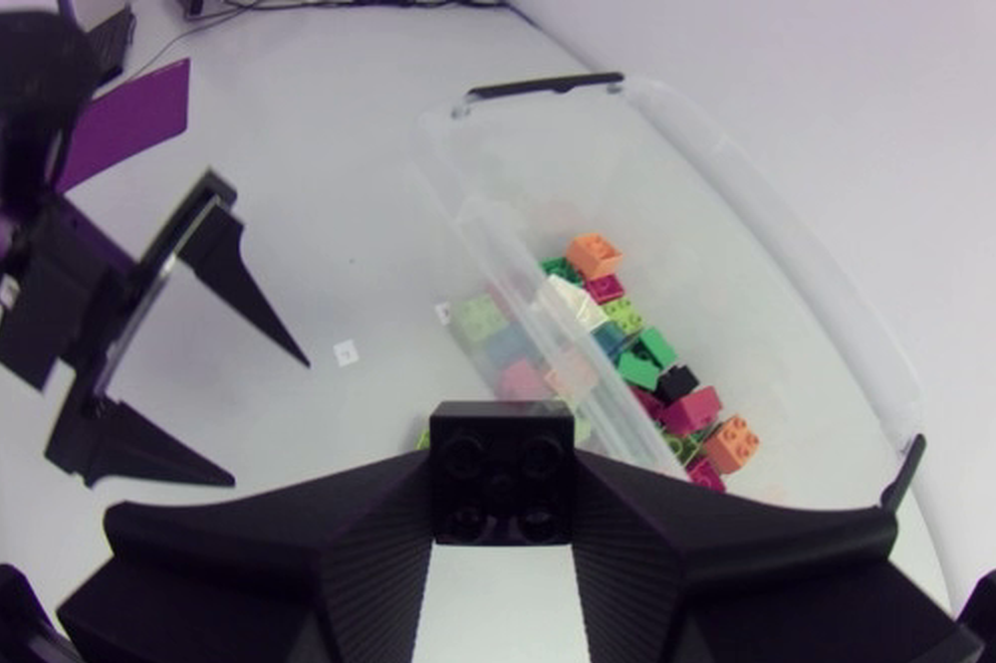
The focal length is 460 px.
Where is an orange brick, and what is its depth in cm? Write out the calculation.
Position in the image: (595, 258)
Edge pixels: (573, 239), (611, 272)
Apparent span = √((611 − 573)² + (272 − 239)²) = 50 px
Physical span ≈ 3.9 cm
Distance from the camera = focal length × physical span ÷ apparent span = 460 × 3.9 ÷ 50 = 35.9 cm
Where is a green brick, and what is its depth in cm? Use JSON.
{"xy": [639, 372], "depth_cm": 31.8}
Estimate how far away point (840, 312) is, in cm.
21.3
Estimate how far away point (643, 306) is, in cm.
34.1
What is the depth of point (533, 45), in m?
0.610
